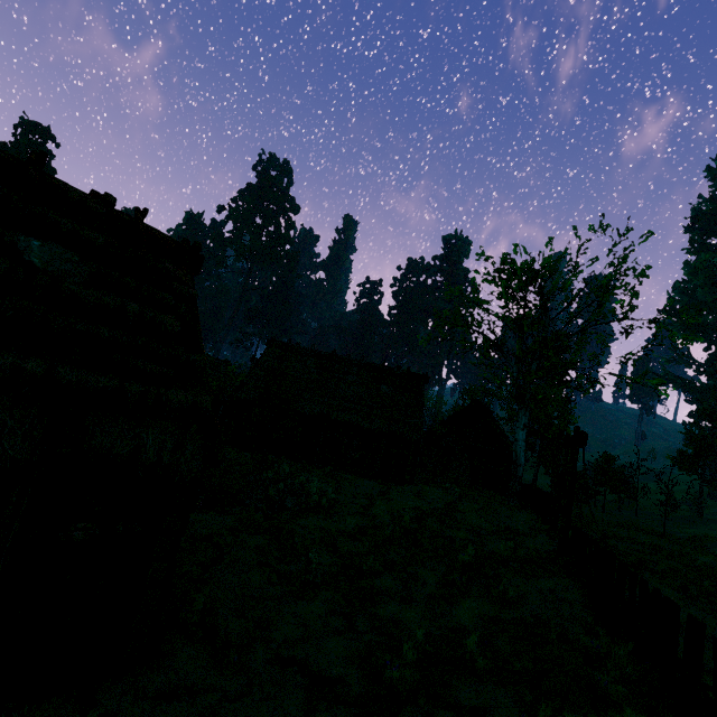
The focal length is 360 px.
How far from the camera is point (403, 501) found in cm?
1683

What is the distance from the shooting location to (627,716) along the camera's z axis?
14.5 feet

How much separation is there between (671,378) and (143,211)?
89121 mm

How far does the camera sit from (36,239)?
6039mm

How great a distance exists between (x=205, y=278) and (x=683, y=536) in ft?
278

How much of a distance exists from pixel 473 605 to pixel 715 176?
337 feet

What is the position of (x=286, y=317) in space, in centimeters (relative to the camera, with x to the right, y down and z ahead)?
(-1606, -909, 7969)

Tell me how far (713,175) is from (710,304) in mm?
31857

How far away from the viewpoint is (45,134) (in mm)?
55406

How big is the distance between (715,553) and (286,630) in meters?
27.6

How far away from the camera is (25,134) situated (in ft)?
177

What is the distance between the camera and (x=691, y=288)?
232 ft

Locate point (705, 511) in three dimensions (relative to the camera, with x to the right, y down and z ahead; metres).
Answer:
(48.99, 21.61, 50.66)

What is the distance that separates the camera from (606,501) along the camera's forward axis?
177ft

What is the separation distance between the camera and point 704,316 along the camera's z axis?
6731 cm

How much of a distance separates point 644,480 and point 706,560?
65.1 m

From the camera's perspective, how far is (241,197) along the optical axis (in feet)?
253

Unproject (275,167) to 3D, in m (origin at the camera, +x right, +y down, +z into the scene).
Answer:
(-18.42, -42.16, 79.12)
